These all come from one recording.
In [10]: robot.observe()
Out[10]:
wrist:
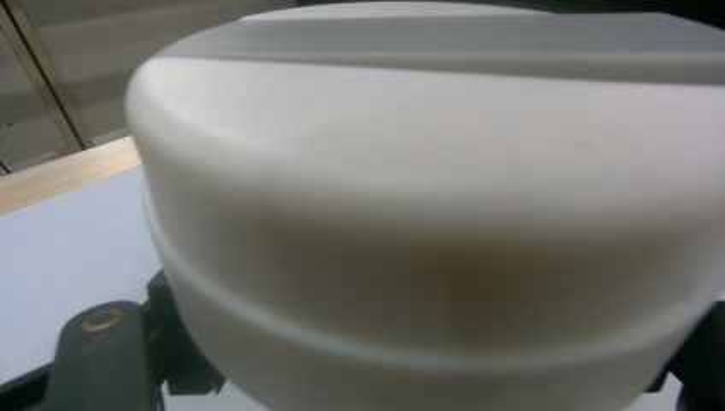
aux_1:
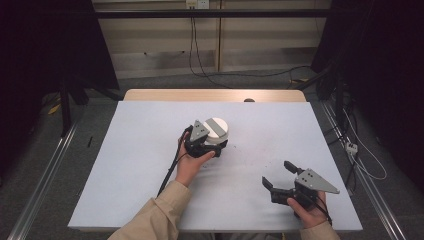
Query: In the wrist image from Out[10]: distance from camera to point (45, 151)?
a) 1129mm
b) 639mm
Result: a) 1129mm
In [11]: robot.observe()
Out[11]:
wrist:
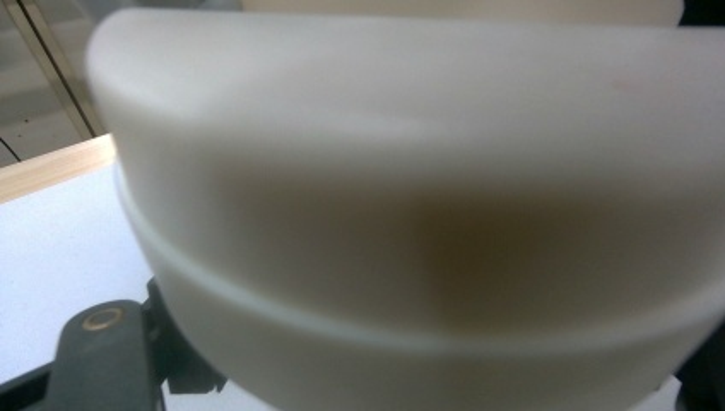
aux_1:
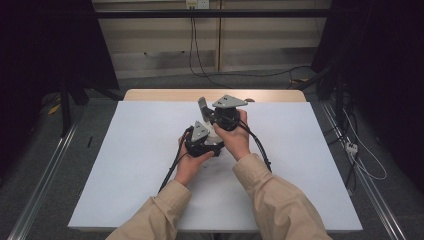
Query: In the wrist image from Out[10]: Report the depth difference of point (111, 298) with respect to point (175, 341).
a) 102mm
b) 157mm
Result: a) 102mm
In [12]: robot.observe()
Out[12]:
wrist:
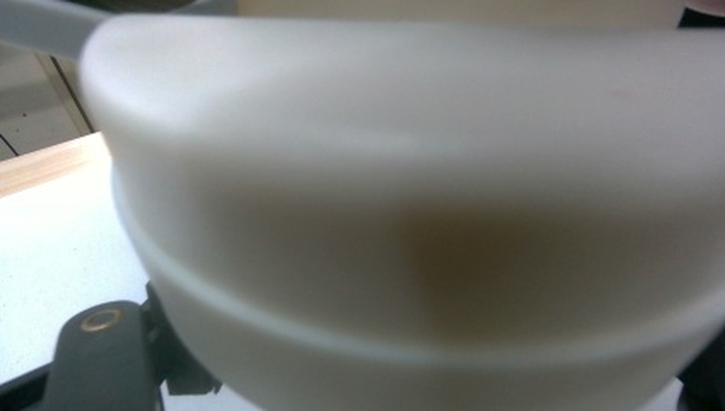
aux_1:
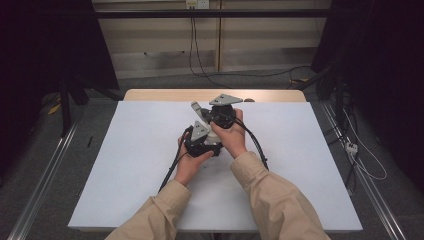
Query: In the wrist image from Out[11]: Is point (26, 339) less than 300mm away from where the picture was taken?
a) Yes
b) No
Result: a) Yes
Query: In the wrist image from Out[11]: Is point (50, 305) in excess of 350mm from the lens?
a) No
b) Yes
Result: a) No
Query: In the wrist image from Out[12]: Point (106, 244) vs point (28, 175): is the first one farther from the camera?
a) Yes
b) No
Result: b) No
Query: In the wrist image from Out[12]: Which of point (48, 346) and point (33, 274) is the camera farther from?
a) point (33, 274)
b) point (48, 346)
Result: a) point (33, 274)
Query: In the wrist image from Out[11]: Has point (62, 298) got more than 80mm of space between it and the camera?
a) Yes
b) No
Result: a) Yes
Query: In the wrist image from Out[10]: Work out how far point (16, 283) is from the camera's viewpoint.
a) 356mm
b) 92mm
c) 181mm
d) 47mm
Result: c) 181mm
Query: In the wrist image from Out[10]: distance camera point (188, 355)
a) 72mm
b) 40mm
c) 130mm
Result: a) 72mm
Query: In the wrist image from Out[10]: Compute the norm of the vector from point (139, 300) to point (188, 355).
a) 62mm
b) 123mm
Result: b) 123mm
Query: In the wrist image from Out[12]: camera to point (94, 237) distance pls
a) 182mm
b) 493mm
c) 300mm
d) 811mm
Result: a) 182mm
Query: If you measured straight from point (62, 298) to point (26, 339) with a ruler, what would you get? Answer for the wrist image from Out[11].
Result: 19mm
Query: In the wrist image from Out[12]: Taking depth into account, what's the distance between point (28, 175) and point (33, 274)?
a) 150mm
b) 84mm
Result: a) 150mm
